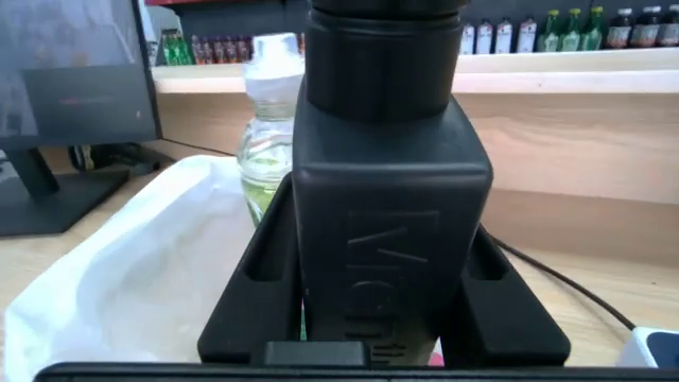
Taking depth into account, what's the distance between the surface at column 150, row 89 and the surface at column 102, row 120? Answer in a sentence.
A straight line from the surface at column 150, row 89 to the surface at column 102, row 120 would be 0.081m long.

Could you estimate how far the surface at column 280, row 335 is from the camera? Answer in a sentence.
The camera is separated from the surface at column 280, row 335 by 0.068m.

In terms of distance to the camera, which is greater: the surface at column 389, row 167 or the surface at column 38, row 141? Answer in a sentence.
As for the surface at column 389, row 167 and the surface at column 38, row 141, the farther away is the surface at column 38, row 141.

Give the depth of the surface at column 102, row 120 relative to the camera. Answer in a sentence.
From where the picture was taken, the surface at column 102, row 120 is about 0.469m away.

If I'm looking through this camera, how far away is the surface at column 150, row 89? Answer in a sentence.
The distance between the lens and the surface at column 150, row 89 is 0.461m.

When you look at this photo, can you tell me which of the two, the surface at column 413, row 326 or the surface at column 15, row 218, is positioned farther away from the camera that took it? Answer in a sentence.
Comparing the surface at column 15, row 218 and the surface at column 413, row 326, the more distant object is the surface at column 15, row 218.

